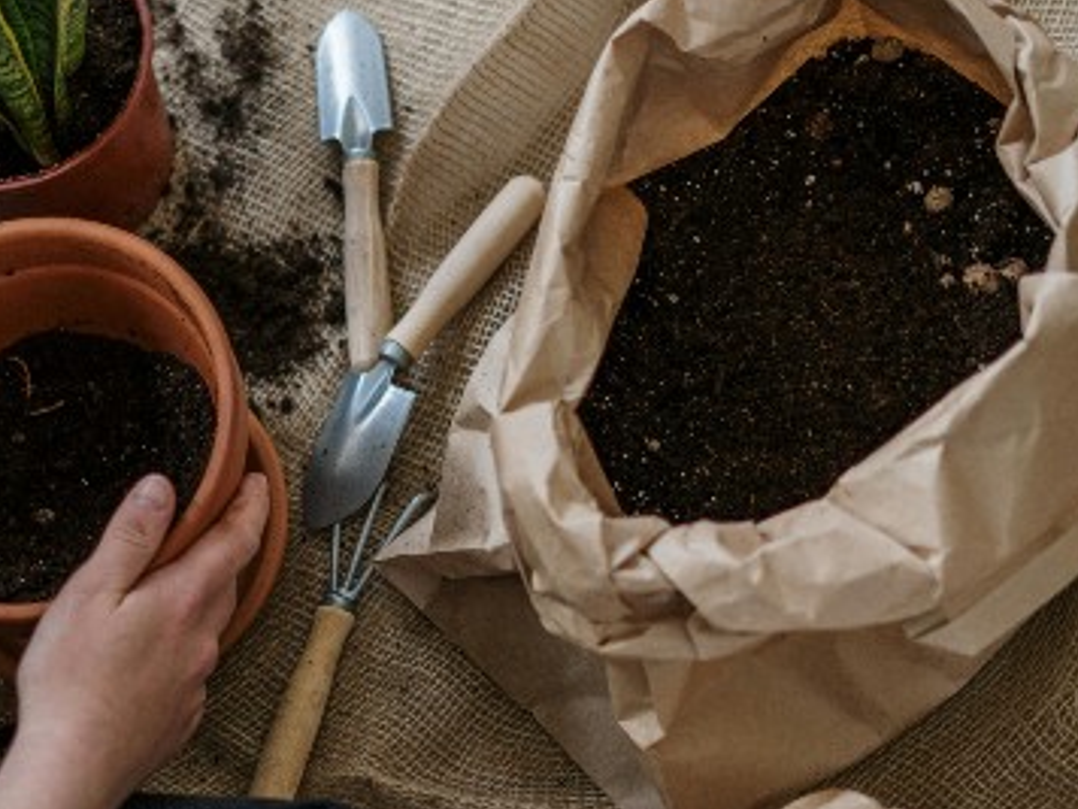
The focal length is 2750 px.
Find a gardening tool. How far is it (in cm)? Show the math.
Pixel: (383, 389)
Endpoints: (307, 525), (525, 177)
Apparent size = √((525 - 307)² + (525 - 177)²) = 411 px
Physical size ≈ 21.1 cm
Distance = focal length · physical size / apparent size = 2750 · 21.1 / 411 = 141.2 cm
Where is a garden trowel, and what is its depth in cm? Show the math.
Pixel: (355, 137)
Endpoints: (349, 10), (367, 368)
Apparent size = √((367 - 349)² + (368 - 10)²) = 358 px
Physical size ≈ 19.0 cm
Distance = focal length · physical size / apparent size = 2750 · 19.0 / 358 = 145.9 cm
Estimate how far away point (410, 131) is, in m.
1.48
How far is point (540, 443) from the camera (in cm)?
125.1
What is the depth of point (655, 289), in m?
1.35
